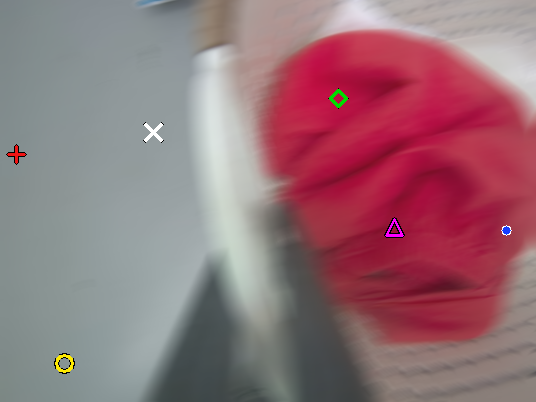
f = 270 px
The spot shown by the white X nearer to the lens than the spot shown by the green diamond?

No.

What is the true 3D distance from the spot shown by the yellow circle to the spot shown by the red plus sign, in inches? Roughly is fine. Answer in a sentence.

They're about 15 inches apart.

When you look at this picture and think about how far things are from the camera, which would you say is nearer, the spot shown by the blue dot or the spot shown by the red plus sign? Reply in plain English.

The spot shown by the blue dot, by the look of it.

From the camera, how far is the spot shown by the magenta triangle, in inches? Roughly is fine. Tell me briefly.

7 inches from the camera.

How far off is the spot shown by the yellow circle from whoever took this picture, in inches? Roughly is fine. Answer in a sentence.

It's roughly 18 inches from the lens.

